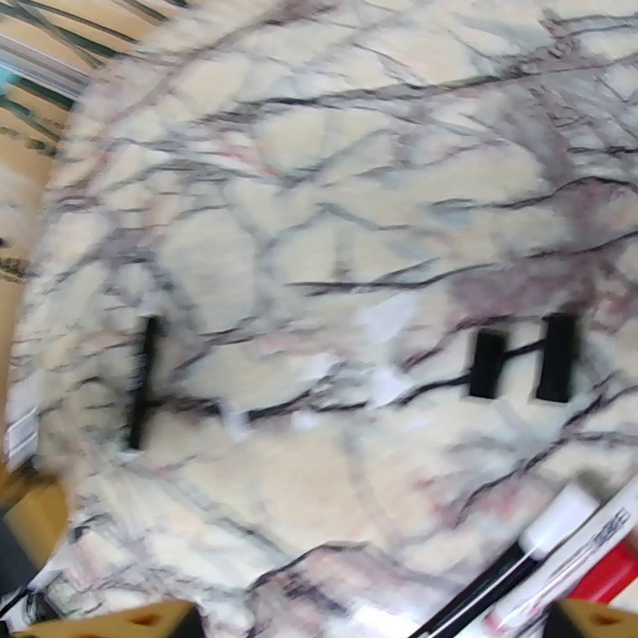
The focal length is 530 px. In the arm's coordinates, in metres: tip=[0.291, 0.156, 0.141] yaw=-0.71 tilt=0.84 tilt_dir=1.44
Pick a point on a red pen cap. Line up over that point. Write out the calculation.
Red pen cap: pixel (619, 566)
Going straight down, the gripper lands at: (551, 505)
Gap right in the picture ≈ 0.030 m
Gap up in the picture ≈ -0.027 m
Picture right, in the arm's axes = (cos(yaw), sin(yaw)) = (cos(-0.71), sin(-0.71)) = (0.758, -0.652)
Picture up, in the arm's axes = (-sin(yaw), cos(yaw)) = (0.652, 0.758)
Move = gap right × picture right + gap up × picture up = 0.030 × (0.758, -0.652) + (-0.027) × (0.652, 0.758) = (0.005, -0.040) m
Goal = tip + move = (0.291, 0.156) + (0.005, -0.040) = (0.296, 0.116) m
Distance to move = √(0.005² + (-0.040)²) = 0.040 m
Already lined up (within 0.02 m)? 0.040 ≥ 0.02, so no
